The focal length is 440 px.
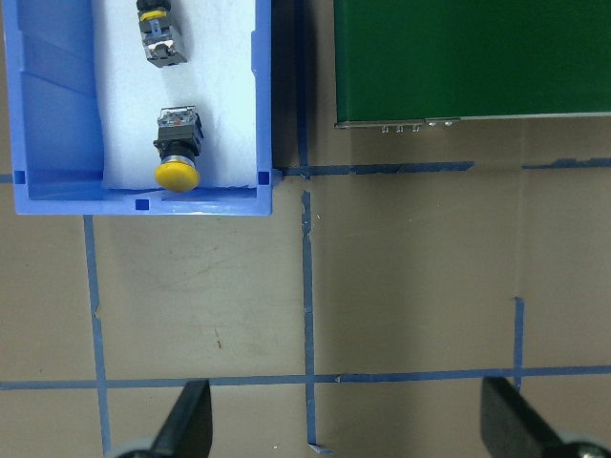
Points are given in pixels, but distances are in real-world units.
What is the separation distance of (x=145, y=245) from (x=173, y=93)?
0.167m

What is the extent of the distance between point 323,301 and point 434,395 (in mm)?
173

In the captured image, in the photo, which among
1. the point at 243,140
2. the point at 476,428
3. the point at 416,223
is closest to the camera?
the point at 243,140

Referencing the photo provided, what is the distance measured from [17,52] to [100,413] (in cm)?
39.3

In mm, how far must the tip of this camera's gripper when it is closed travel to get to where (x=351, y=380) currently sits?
371

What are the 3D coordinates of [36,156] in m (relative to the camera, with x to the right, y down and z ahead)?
(-0.219, -0.060, 0.356)

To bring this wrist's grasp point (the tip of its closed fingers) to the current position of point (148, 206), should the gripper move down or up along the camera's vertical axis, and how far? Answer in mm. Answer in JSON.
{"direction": "up", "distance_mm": 76}

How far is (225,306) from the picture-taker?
0.499 metres

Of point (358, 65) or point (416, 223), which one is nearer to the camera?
point (358, 65)

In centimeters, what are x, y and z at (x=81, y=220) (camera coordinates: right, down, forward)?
(-24.8, -1.1, 48.5)

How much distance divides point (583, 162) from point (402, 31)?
25.6 centimetres

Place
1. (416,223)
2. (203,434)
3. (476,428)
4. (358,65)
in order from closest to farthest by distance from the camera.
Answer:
(203,434), (358,65), (416,223), (476,428)

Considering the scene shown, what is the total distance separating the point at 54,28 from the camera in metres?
0.378

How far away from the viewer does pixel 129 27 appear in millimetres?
435

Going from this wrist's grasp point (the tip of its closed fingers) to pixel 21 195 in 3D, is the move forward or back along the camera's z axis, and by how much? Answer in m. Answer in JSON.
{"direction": "forward", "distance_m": 0.185}

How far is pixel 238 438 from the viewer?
1.705ft

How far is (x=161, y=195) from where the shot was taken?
0.394 meters

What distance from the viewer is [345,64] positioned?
39.8cm

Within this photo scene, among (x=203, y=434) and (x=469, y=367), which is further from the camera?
(x=469, y=367)

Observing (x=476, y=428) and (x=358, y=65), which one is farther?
(x=476, y=428)

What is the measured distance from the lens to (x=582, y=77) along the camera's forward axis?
40.2 cm

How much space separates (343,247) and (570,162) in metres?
0.265

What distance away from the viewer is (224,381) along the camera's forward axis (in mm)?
510

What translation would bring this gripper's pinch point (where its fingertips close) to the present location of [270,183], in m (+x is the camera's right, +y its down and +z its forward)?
(-0.042, -0.094, 0.185)

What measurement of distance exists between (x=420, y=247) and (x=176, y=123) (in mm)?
286

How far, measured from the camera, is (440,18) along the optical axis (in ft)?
1.292

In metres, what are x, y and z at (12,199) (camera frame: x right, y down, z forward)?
(-0.323, -0.034, 0.482)
